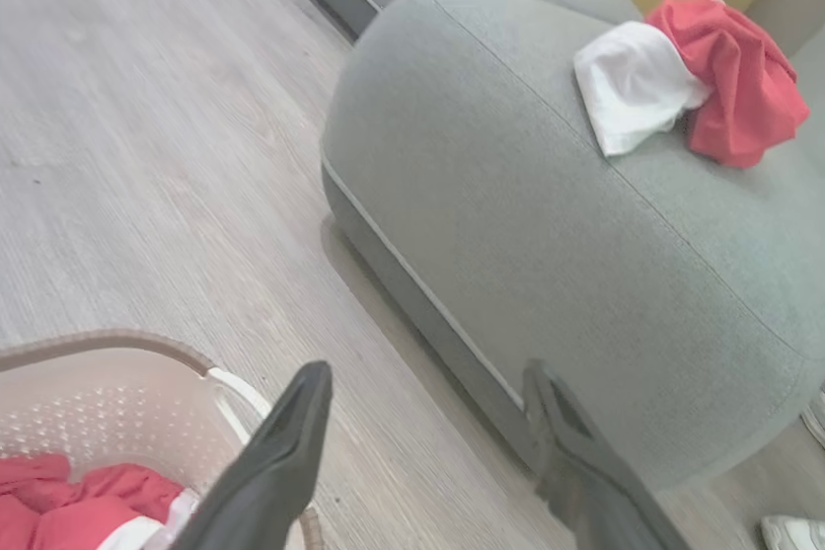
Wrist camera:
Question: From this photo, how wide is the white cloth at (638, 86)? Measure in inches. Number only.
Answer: 3.4

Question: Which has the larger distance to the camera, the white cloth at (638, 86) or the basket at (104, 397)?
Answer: white cloth

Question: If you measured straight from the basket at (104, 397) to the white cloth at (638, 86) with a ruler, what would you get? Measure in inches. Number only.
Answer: 19.2

